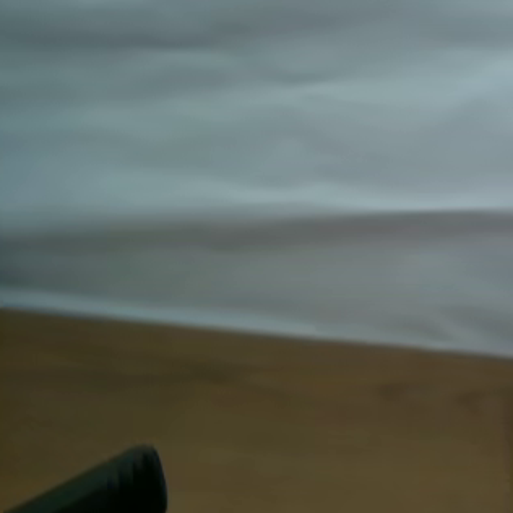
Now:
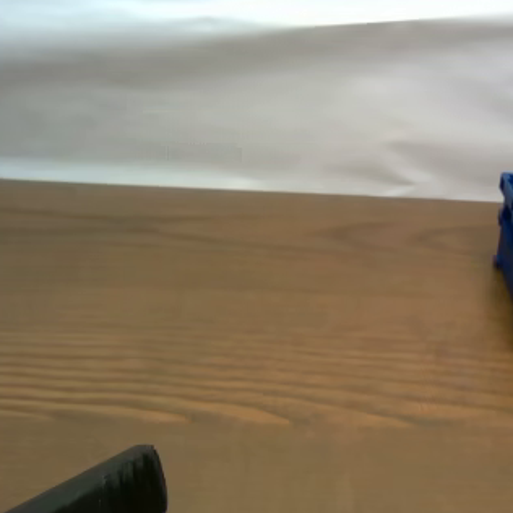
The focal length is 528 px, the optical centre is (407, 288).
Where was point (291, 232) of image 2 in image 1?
[347, 387]
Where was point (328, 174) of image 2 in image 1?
[382, 327]
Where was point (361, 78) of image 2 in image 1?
[417, 253]
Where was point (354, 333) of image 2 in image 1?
[402, 508]
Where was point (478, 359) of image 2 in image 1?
out of view
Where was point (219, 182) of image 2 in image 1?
[286, 328]
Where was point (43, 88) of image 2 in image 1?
[148, 248]
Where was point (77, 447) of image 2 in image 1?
out of view
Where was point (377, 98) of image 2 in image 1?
[430, 269]
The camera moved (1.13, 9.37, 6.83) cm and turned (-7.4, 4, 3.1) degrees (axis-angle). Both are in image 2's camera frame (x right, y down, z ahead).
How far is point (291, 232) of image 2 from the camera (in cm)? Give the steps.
Match in image 1: (347, 387)
Lens distortion: small
Corrected for the turn = (347, 387) rotated by (7.4, -4, -3.1) degrees = (314, 322)
Disparity in y = 322 − 232 = 90 px
Pixels from centre = 322 − 288 = 34 px
Depth = (focal length × move down − pixels from centre × move ahead) ÷ disparity = (528 × 9.37 − 34 × 6.83) ÷ 90 = (4947.36 − 232.22) ÷ 90 = 4715.14 ÷ 90 = 52.4 cm
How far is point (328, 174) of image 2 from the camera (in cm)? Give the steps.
Match in image 1: (382, 327)
Lens distortion: small
Corrected for the turn = (382, 327) rotated by (7.4, -4, -3.1) degrees = (345, 261)
Disparity in y = 261 − 174 = 87 px
Pixels from centre = 261 − 288 = -27 px
Depth = (focal length × move down − pixels from centre × move ahead) ÷ disparity = (528 × 9.37 − (-27) × 6.83) ÷ 87 = (4947.36 − (-184.41)) ÷ 87 = 5131.77 ÷ 87 = 59.0 cm
